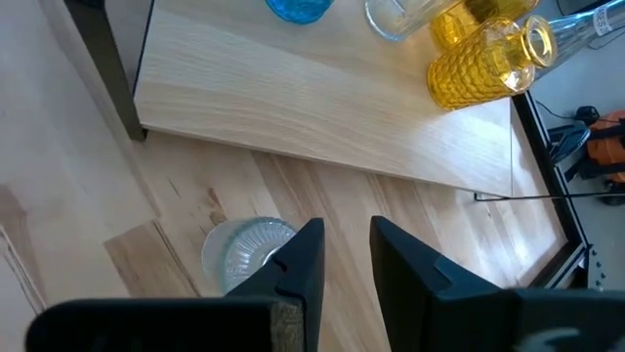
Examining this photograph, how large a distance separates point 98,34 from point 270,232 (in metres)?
0.13

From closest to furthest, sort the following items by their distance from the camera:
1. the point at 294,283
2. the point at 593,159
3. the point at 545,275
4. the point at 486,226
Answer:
1. the point at 294,283
2. the point at 486,226
3. the point at 545,275
4. the point at 593,159

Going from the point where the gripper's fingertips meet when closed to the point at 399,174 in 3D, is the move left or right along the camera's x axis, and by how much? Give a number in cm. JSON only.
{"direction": "right", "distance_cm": 6.7}

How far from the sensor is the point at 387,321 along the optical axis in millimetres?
88

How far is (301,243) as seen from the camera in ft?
0.27

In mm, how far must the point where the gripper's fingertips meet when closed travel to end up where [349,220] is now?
222

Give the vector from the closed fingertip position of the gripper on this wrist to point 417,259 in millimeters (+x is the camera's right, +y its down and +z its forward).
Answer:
(12, 1, -36)

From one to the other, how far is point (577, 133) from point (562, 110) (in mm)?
2078

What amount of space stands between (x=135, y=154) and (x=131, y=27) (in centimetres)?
10.5

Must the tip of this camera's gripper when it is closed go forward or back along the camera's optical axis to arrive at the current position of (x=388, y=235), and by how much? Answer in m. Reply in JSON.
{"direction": "back", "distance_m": 0.021}

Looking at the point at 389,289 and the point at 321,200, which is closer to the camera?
the point at 389,289

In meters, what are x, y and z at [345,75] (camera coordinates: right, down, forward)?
(0.024, -0.093, 0.292)

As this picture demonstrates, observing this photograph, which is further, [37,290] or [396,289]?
[37,290]

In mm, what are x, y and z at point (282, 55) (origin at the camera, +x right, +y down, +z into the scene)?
(-30, -102, 266)

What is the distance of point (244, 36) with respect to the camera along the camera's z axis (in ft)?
0.83

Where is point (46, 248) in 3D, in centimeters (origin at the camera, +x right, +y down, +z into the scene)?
(-18.8, 5.0, 21.7)

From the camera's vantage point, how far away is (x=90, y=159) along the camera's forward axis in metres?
0.23

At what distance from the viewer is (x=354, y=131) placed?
29.0 cm

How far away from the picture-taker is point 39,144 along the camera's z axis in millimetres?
222

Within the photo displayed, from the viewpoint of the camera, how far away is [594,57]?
2411 mm

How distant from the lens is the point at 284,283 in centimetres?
6.3

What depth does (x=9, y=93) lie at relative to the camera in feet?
0.72

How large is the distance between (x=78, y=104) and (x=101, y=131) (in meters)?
0.03

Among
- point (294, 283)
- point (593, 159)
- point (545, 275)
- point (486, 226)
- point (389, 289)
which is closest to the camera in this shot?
point (294, 283)

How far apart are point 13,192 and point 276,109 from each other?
19.0cm

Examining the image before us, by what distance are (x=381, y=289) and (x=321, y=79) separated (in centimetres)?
22.3

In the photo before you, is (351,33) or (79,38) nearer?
(79,38)
